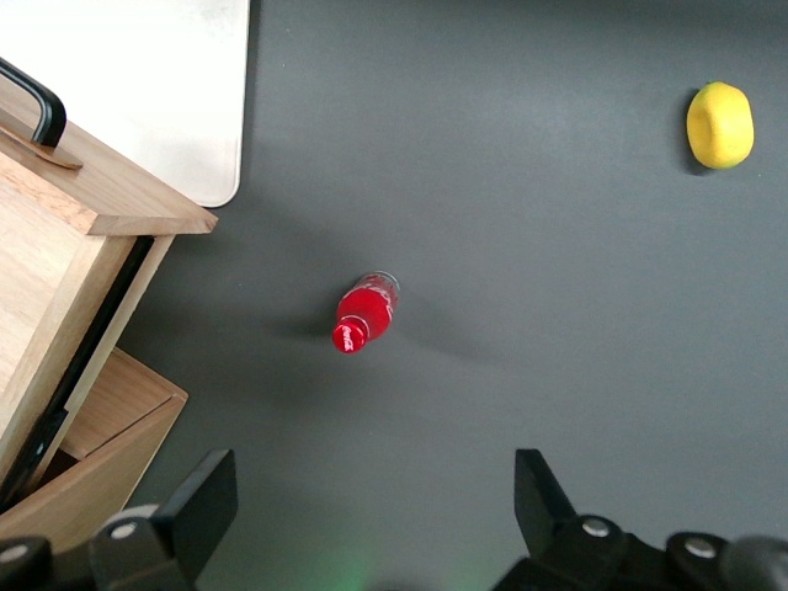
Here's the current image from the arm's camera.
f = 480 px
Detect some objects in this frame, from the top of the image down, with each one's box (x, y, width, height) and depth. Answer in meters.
- white board: [0, 0, 250, 207]; 0.539 m
- wooden cabinet: [0, 78, 215, 460]; 0.291 m
- yellow lemon: [687, 81, 68, 88]; 0.462 m
- red soda bottle: [332, 272, 67, 81]; 0.422 m

